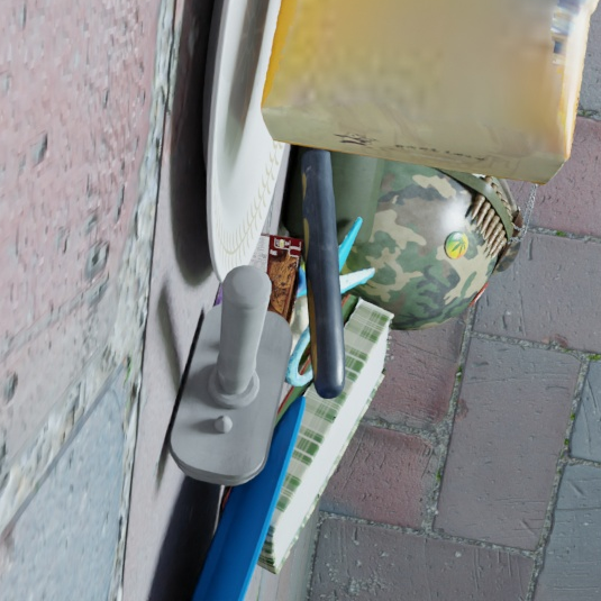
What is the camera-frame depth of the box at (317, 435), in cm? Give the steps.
Opposite edges: (379, 307), (264, 568)
True span parallel to the image plane: about 22.5 cm
Span in pixels = sqrt((379 - 264)^2 + (568 - 307)^2) = 285 px
Focal length: about 1030 px
Distance = focal length * true span / span in pixels = 1030 * 22.5 / 285 = 81.3 cm
